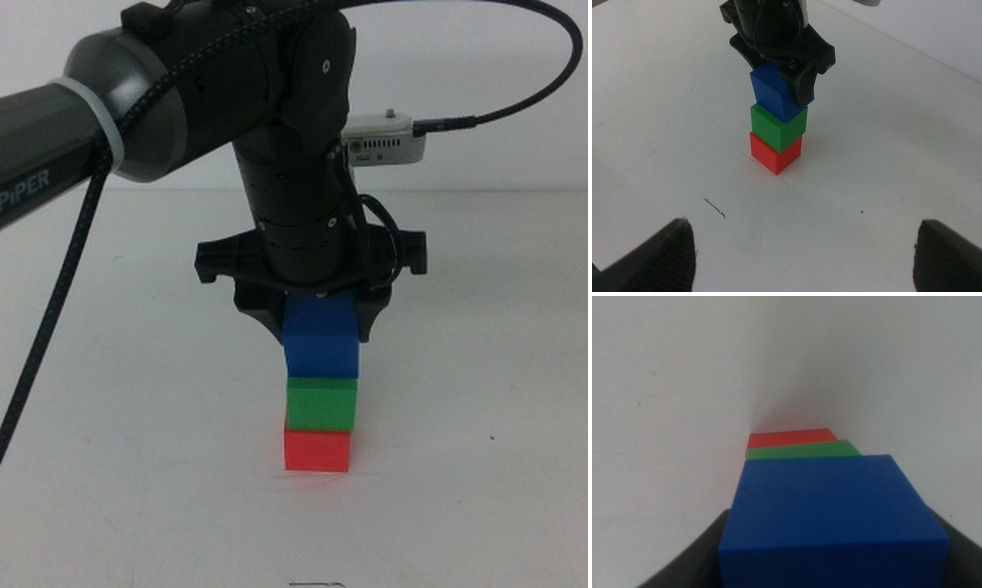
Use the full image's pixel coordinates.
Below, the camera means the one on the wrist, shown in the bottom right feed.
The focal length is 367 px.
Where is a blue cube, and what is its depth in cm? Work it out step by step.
Position in the image: (833, 515)
Edge pixels: (728, 521), (936, 521)
Size in pixels = 936 - 728 = 208 px
Physical size ≈ 5.8 cm
Depth = focal length · physical size / size in pixels = 367 · 5.8 / 208 = 10.2 cm
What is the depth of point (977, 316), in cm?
24.9
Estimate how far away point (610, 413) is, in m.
0.22
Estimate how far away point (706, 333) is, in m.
0.22
